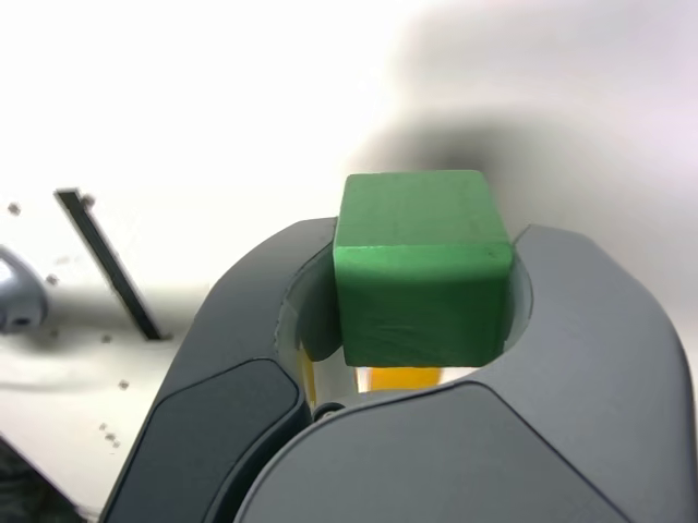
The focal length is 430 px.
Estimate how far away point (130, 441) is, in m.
0.493
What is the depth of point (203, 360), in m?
0.078
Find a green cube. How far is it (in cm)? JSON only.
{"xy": [422, 253], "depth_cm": 9.2}
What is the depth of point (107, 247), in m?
0.318
